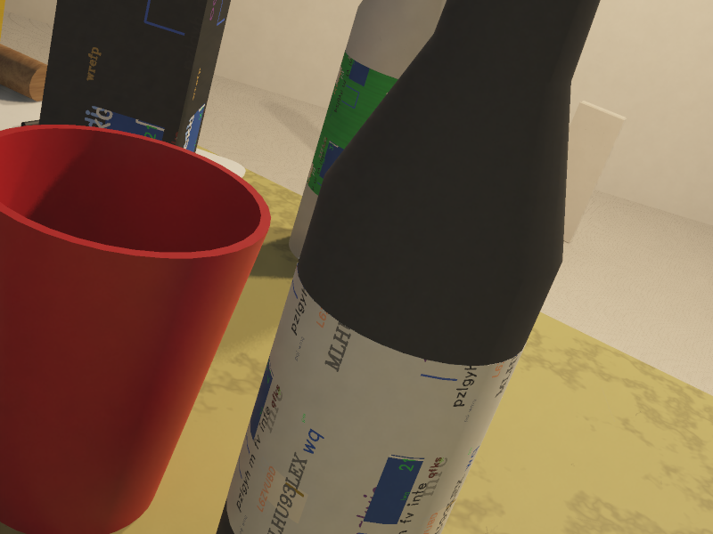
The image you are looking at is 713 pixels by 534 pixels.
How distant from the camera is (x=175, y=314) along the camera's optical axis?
0.745ft

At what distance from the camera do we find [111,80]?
44.6 centimetres

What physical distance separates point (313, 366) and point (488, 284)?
0.151 feet

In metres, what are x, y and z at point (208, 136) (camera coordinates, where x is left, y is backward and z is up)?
(0.484, -2.853, 0.428)

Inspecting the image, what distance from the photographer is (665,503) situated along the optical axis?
0.38 m

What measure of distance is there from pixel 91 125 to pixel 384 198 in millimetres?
314

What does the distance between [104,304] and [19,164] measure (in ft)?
0.23

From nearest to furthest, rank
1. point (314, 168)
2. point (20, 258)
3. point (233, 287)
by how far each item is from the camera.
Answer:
point (20, 258)
point (233, 287)
point (314, 168)

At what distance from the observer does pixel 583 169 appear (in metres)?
2.88

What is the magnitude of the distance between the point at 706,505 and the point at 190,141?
0.33m

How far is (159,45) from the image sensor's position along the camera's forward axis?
437mm

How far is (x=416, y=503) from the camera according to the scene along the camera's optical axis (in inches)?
8.34

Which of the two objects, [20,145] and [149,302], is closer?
[149,302]

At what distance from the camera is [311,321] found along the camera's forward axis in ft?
0.66

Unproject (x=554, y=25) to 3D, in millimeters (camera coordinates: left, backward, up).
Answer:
(-40, -175, 49)

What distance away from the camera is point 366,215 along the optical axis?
7.32 inches

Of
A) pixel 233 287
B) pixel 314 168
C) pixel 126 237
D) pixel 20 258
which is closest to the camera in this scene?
pixel 20 258

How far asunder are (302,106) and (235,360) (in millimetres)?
3196

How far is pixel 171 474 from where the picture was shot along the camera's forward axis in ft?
1.00

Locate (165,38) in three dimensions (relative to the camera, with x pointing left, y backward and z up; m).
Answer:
(0.096, -0.435, 0.114)

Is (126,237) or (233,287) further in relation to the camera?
(126,237)

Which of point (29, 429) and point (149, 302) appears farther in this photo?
point (29, 429)

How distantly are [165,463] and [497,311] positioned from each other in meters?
0.14
